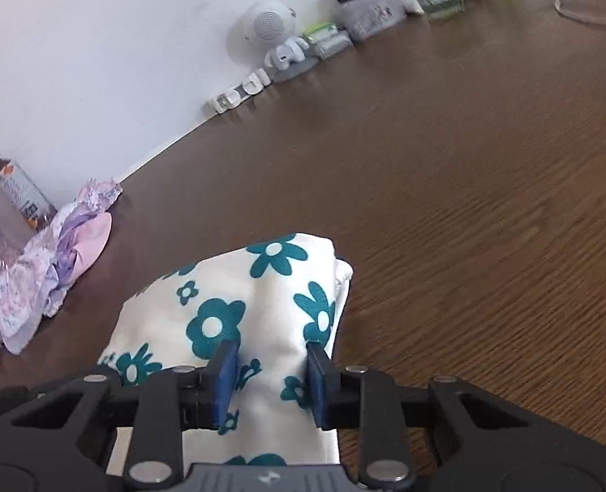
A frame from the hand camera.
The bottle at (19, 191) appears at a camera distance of 60.1 cm.
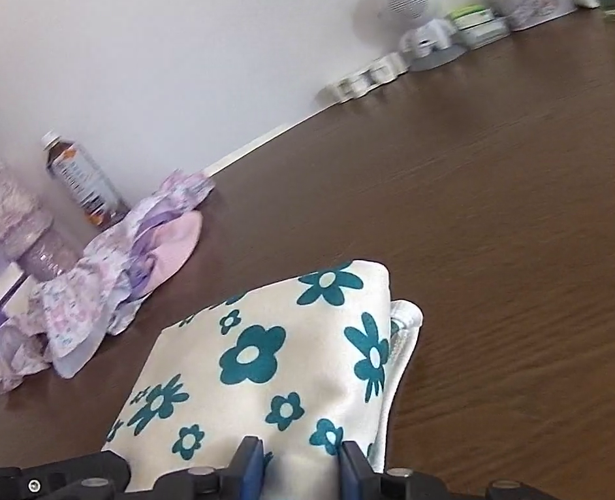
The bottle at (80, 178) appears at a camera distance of 67.7 cm.
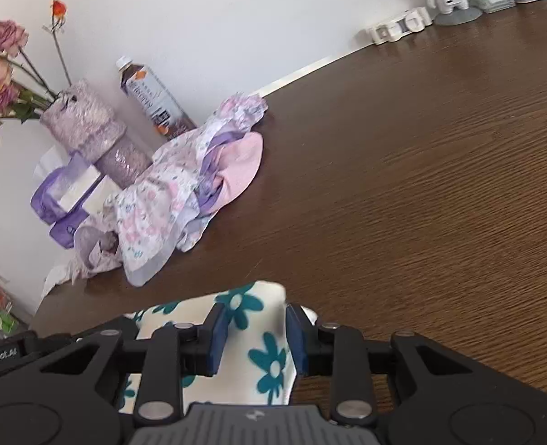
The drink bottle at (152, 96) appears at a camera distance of 54.4 cm.
